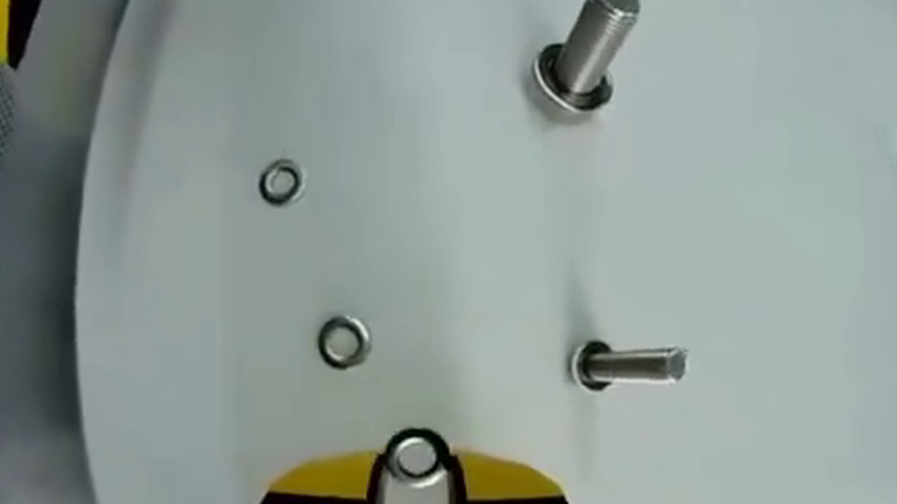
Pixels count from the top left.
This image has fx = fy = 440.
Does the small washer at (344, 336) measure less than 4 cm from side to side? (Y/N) Y.
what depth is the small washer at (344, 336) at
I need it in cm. Around 15.9 cm.
